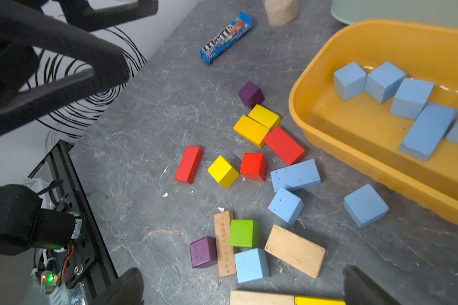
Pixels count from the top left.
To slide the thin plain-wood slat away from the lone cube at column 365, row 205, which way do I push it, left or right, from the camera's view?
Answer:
Left
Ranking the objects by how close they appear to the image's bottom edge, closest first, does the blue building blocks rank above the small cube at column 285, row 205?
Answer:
No
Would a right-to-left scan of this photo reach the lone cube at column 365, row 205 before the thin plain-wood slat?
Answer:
Yes
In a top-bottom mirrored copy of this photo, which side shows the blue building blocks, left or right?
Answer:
Right
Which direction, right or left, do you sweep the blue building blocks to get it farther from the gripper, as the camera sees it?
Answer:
Right
